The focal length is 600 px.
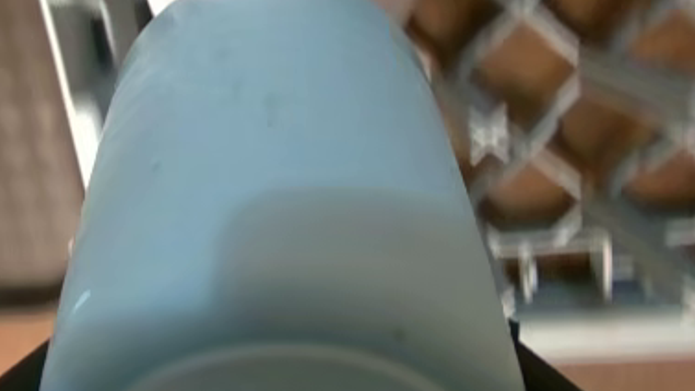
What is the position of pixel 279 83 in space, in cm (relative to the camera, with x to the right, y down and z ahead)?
(-1.1, -1.7, 9.1)

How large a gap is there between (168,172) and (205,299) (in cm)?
2.2

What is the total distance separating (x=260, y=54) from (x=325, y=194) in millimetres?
34

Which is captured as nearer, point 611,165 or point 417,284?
point 417,284

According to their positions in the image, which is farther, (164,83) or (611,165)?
(611,165)

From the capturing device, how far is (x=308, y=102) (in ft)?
0.289

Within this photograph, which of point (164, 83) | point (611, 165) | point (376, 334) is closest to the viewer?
point (376, 334)

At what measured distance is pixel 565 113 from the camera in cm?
25.0

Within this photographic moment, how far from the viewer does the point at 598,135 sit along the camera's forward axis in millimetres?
255

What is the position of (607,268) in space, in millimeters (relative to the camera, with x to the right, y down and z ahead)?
(104, 29, 261)

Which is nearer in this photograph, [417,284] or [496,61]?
[417,284]

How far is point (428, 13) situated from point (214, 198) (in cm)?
18.7

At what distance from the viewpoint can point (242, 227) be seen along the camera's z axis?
7.0 cm

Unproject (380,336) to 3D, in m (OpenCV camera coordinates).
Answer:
(0.003, 0.015, 0.067)

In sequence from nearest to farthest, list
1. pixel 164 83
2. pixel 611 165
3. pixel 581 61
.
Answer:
1. pixel 164 83
2. pixel 581 61
3. pixel 611 165

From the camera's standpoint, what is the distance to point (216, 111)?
0.283 feet

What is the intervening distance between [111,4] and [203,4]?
0.241ft

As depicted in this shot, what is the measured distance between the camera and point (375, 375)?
6.8cm

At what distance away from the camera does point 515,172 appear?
26.0 cm

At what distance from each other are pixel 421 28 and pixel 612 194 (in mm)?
99

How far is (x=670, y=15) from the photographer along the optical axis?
0.236 metres

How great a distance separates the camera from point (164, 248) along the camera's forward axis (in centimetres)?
7.0

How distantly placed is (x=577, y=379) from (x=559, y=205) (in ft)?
0.290
